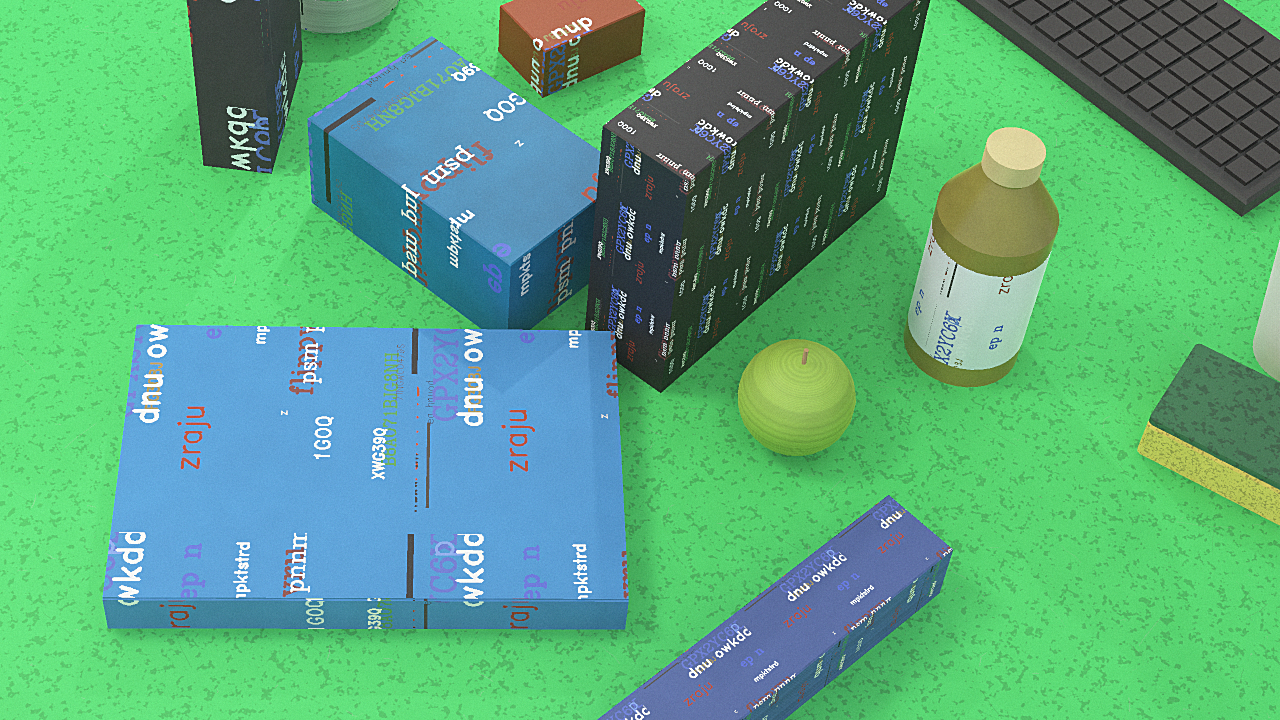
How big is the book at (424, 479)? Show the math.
Actual size: about 24.8 cm
Endpoints: (118, 476), (622, 482)
Size in pixels = sqrt((622 - 118)^2 + (482 - 476)^2) = 504 px
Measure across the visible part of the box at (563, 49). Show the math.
Actual size: about 8.6 cm
Endpoints: (498, 49), (641, 49)
Size in pixels = 641 - 498 = 143 px
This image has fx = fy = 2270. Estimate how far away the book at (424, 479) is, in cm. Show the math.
Distance from the camera = focal length * actual size / size in pixels = 2270 * 24.8 / 504 = 111.7 cm
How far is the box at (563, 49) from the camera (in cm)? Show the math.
Distance from the camera = focal length * actual size / size in pixels = 2270 * 8.6 / 143 = 136.5 cm
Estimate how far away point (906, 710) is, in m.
1.09
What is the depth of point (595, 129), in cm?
133.0
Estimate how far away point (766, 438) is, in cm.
116.0
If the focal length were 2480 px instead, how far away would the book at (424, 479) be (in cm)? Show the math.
Distance from the camera = focal length * actual size / size in pixels = 2480 * 24.8 / 504 = 122.0 cm
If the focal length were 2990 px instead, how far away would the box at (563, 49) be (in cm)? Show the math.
Distance from the camera = focal length * actual size / size in pixels = 2990 * 8.6 / 143 = 179.8 cm
